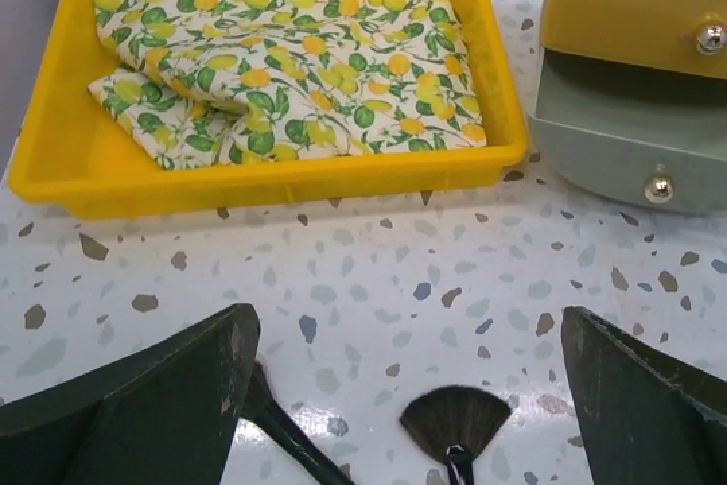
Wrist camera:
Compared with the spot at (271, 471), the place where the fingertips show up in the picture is higher.
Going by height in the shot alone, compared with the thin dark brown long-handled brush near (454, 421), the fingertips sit higher.
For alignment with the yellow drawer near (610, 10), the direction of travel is right.
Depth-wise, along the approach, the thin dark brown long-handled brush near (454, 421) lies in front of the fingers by 6 centimetres.
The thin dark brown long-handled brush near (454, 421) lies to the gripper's right.
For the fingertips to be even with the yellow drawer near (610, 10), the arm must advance 27 centimetres.
